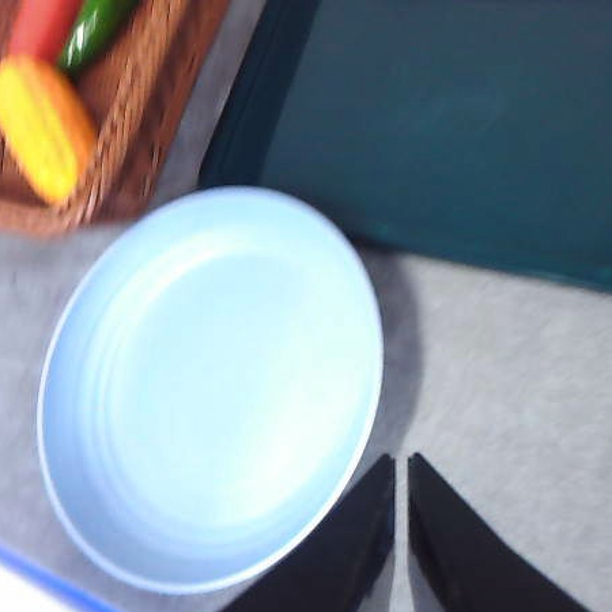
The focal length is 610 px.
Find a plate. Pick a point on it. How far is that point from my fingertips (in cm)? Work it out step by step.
Where the fingertips would meet: pixel (403, 471), depth ≈ 12.3 cm
Plate: pixel (212, 386), depth ≈ 32.5 cm
Ahead = object depth − fingertip depth = 32.5 − 12.3 = 20.2 cm
Right of the fingertips ≈ -9.9 cm
Down from the fingertips ≈ 0.3 cm
Total distance = √(ahead² + right² + down²) = √(20.2² + (-9.9)² + 0.3²) = 22.5 cm
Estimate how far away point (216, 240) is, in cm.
34.2
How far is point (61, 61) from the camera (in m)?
0.38
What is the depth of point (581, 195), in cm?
28.1
